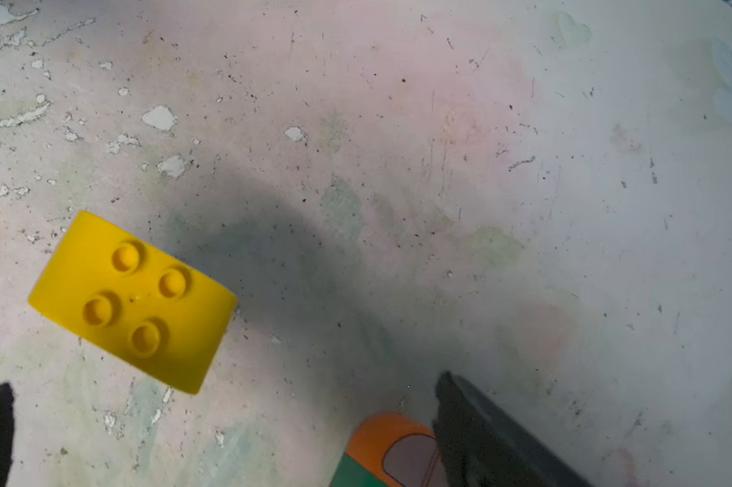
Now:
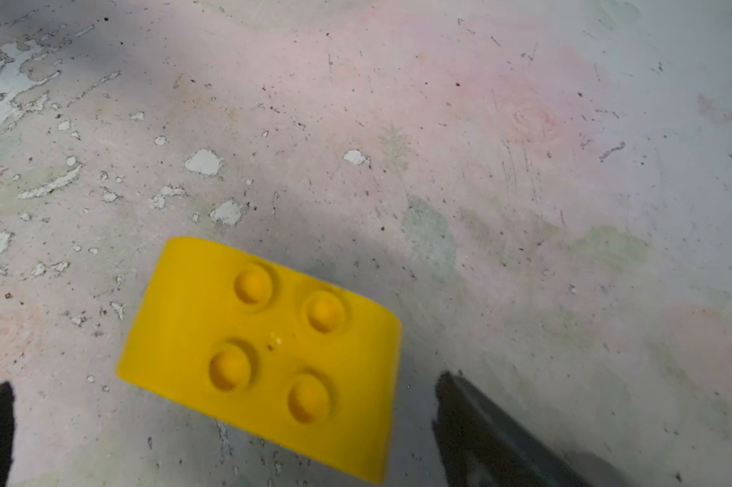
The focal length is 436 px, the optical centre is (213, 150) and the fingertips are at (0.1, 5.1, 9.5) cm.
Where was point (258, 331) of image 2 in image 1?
[124, 289]
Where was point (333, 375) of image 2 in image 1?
[169, 324]
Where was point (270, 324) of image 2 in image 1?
[134, 285]
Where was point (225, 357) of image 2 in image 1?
[98, 303]
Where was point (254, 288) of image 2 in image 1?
[126, 259]
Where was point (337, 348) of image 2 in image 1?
[176, 308]
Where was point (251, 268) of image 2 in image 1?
[127, 246]
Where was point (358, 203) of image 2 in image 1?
[288, 175]
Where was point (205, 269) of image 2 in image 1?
[94, 242]
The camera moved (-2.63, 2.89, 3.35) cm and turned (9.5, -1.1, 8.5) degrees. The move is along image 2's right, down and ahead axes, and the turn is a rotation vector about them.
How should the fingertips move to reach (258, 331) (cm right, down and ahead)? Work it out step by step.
Same point in image 1: (124, 289)
Lens distortion: small
Without the rotation = (124, 289) rotated by (-9.5, 1.1, -8.5) degrees = (155, 385)
Parallax in x = 155 - 258 = -103 px
Pixels from centre = 155 - 213 = -58 px
Depth = (focal length * move right - pixels from centre * move ahead) / parallax = (436 * (-2.63) - (-58) * 3.35) / (-103) = (-1146.68 - (-194.3)) / (-103) = -952.38 / (-103) = 9.2 cm
Right of the camera ~ 1.0 cm
Down from the camera ~ 3.6 cm
From the fingertips = (right, down, depth) - fingertips = (1.0, 3.6, 9.2) - (0.1, 5.1, 9.5) = (0.9, -1.5, -0.3) cm
Is that point where the fingertips would close? maybe
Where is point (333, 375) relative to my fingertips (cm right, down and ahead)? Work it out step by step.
Same point in image 1: (169, 324)
Lens distortion: small
Without the rotation = (169, 324) rotated by (-9.5, 1.1, -8.5) degrees = (208, 419)
Parallax in x = 208 - 333 = -125 px
Pixels from centre = 208 - 213 = -5 px
Depth = (focal length * move right - pixels from centre * move ahead) / parallax = (436 * (-2.63) - (-5) * 3.35) / (-125) = (-1146.68 - (-16.75)) / (-125) = -1129.93 / (-125) = 9.0 cm
Right of the camera ~ 2.5 cm
Down from the camera ~ 4.3 cm
From the fingertips = (right, down, depth) - fingertips = (2.5, 4.3, 9.0) - (0.1, 5.1, 9.5) = (2.4, -0.8, -0.5) cm
Is that point where the fingertips would close? maybe
